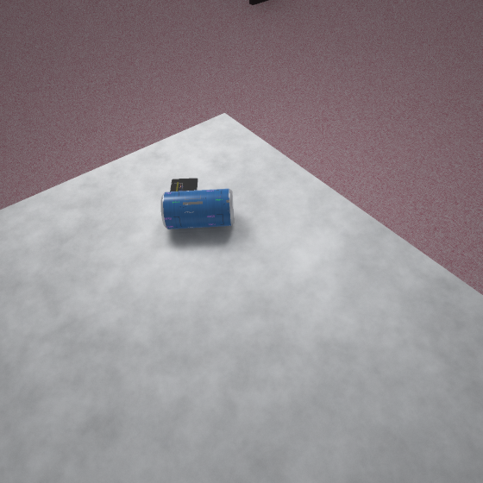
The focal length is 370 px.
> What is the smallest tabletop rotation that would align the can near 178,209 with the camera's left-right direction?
2 deg
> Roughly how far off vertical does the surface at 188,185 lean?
90 deg
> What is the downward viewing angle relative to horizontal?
50 deg
